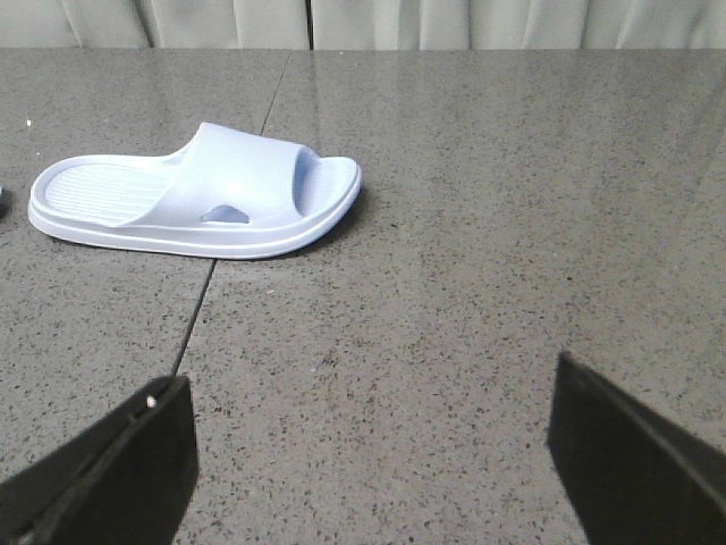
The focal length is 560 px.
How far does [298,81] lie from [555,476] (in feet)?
1.596

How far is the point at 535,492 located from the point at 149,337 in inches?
8.88

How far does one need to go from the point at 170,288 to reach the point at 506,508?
237 mm

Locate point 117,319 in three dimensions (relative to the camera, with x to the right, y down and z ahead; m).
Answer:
(-0.148, 0.037, 0.343)

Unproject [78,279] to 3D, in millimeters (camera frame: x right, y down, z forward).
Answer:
(-185, 13, 371)

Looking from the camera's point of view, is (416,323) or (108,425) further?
(416,323)

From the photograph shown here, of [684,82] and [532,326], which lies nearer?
[532,326]

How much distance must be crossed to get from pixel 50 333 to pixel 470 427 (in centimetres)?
24.9

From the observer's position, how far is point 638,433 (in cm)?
8.4

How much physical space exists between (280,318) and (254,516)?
0.395 feet

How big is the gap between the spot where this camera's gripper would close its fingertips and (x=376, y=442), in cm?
17.1

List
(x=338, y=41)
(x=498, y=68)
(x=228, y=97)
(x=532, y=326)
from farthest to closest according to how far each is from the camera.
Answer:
1. (x=338, y=41)
2. (x=498, y=68)
3. (x=228, y=97)
4. (x=532, y=326)

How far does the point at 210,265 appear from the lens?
0.381m

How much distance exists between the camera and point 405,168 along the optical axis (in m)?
0.475

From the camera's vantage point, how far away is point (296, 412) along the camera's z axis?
0.954 ft

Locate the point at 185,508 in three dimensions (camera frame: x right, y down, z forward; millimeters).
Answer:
(-34, 49, 111)

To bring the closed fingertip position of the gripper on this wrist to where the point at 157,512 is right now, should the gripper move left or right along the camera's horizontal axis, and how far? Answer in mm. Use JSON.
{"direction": "left", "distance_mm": 38}

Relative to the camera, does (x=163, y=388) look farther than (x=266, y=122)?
No

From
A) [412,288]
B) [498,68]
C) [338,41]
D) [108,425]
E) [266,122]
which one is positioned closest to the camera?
[108,425]

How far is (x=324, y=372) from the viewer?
310 millimetres

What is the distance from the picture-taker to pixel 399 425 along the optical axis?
0.284 metres

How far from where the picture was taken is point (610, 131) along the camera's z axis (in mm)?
520

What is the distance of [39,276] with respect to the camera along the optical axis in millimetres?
373

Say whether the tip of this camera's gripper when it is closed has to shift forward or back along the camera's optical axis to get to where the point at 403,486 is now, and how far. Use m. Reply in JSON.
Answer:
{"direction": "forward", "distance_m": 0.143}

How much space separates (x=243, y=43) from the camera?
691 millimetres

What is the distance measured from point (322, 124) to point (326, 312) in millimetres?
254

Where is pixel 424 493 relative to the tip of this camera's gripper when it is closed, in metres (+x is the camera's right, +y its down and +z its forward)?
(0.027, 0.075, 0.140)
